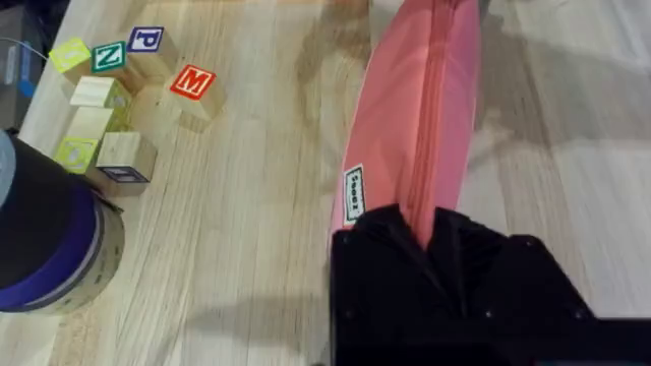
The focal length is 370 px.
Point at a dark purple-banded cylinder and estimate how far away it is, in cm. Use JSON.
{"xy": [46, 254], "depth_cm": 22.4}
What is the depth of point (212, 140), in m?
0.314
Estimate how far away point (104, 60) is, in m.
0.317
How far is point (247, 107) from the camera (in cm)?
32.4
